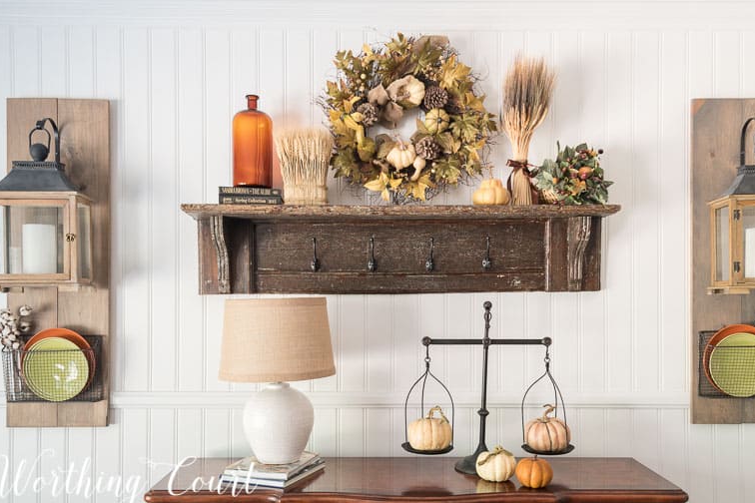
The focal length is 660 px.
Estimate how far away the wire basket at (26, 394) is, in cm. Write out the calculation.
Endpoints: (2, 368), (103, 367)
True size: about 36.0 cm
Size in the image = sqrt((103 - 2)^2 + (368 - 367)^2) = 101 px
Depth = focal length * true size / size in the image = 660 * 36.0 / 101 = 235.2 cm
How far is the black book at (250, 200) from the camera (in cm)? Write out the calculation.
Endpoints: (218, 199), (282, 200)
True size: about 21.6 cm
Size in the image = sqrt((282 - 218)^2 + (200 - 199)^2) = 64 px
Depth = focal length * true size / size in the image = 660 * 21.6 / 64 = 222.8 cm
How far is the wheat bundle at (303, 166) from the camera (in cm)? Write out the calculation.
Endpoints: (303, 127), (303, 205)
True size: about 26.9 cm
Size in the image = 205 - 127 = 78 px
Depth = focal length * true size / size in the image = 660 * 26.9 / 78 = 227.6 cm
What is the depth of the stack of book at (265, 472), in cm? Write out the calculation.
Endpoints: (219, 477), (323, 466)
True size: about 32.6 cm
Size in the image = sqrt((323 - 219)^2 + (477 - 466)^2) = 105 px
Depth = focal length * true size / size in the image = 660 * 32.6 / 105 = 204.9 cm
